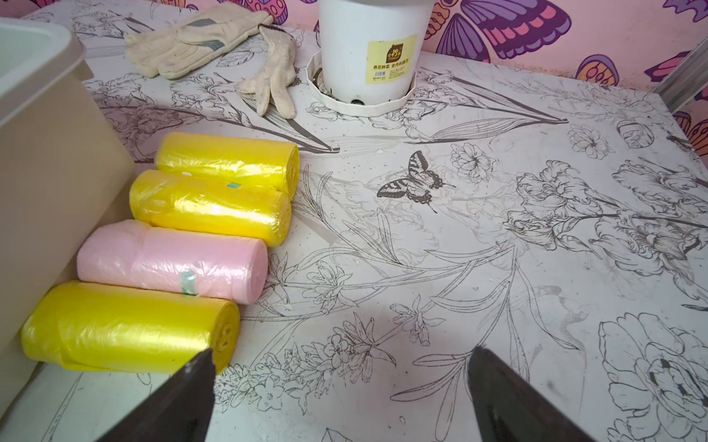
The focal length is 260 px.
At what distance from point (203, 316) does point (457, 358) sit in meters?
0.193

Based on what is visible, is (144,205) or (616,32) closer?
(144,205)

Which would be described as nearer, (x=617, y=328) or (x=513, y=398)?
(x=513, y=398)

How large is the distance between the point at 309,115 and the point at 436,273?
0.836 feet

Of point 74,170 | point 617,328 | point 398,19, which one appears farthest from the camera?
point 398,19

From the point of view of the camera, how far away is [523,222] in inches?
11.60

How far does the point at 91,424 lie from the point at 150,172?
0.590ft

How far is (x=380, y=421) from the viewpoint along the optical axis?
0.192 m

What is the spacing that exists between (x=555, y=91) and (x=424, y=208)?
33.6 centimetres

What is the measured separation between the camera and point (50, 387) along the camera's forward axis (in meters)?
0.183

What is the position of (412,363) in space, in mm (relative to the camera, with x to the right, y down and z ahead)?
(45, 105, 213)

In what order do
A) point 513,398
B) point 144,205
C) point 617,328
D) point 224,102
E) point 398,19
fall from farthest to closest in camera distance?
point 224,102
point 398,19
point 617,328
point 144,205
point 513,398

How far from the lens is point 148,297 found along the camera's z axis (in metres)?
0.183

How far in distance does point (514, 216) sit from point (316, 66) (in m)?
0.342

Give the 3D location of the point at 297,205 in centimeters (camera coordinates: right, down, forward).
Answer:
(-6.2, -1.5, 28.3)

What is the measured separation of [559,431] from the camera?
0.209 ft

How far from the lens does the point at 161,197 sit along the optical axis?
0.218 metres

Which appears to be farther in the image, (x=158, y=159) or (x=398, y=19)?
(x=398, y=19)

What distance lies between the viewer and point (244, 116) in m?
0.352

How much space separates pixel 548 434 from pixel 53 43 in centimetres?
29.5

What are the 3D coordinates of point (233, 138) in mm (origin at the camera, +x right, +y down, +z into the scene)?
(-123, -79, 265)

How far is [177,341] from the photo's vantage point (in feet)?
0.545

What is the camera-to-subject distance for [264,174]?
245 mm
